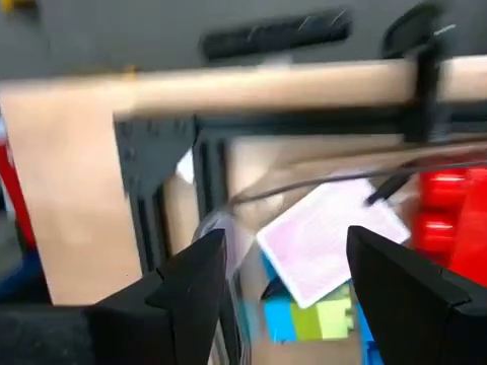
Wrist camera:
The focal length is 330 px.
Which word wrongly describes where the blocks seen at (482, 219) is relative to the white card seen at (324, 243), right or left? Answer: left
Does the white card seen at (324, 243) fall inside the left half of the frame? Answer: no
